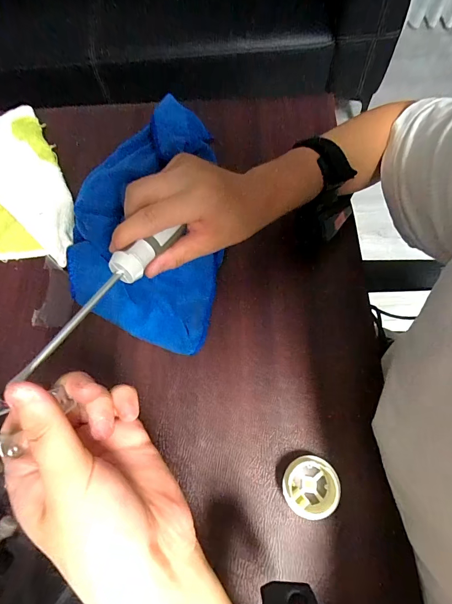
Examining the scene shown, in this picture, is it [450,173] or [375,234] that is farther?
[375,234]

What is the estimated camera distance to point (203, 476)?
30.7 cm

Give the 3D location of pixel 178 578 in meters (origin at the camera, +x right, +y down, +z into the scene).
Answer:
(-0.022, 0.129, 0.154)

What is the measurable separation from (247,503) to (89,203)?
35.2 centimetres

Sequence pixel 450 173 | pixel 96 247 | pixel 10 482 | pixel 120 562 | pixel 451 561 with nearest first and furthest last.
pixel 120 562, pixel 10 482, pixel 451 561, pixel 450 173, pixel 96 247

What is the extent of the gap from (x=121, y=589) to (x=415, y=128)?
0.41 m

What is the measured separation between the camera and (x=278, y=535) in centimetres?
28.9

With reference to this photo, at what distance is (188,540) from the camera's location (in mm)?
169

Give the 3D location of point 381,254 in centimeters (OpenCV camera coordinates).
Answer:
(61.6, -18.6, 130.1)

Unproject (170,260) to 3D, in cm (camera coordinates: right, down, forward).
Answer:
(-4.2, -3.1, 24.7)

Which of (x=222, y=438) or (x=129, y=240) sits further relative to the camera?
(x=222, y=438)

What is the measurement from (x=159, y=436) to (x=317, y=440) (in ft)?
0.50

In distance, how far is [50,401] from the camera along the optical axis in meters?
0.16

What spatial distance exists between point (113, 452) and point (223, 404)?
15.3cm

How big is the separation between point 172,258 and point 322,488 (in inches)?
9.47

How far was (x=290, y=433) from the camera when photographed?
0.31m

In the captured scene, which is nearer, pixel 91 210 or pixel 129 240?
pixel 129 240

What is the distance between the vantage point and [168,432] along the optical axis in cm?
32.3

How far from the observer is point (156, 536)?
0.512ft

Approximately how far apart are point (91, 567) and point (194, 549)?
5.1cm

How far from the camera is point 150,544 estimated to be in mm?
152

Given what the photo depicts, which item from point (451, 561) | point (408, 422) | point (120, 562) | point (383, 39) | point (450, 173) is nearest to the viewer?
point (120, 562)

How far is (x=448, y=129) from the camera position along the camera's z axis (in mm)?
283
